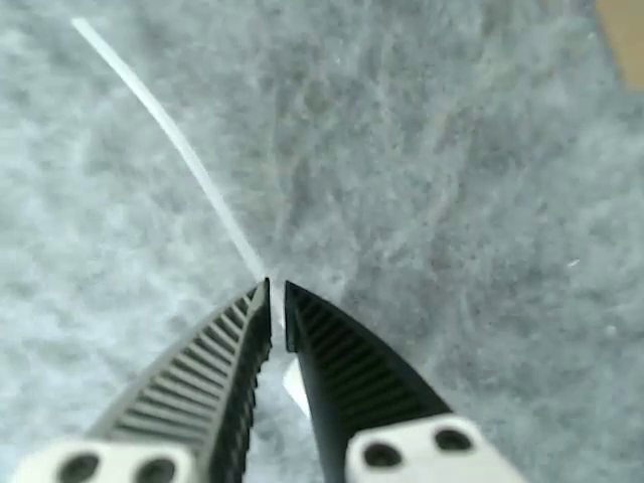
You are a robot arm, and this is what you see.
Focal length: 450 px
the surface at [295, 341] distance to camera (centimeters)	11.6
the surface at [575, 376] distance from the surface at [452, 52] (centimeters)	10.1
the surface at [628, 247] camera depth (centimeters)	12.6
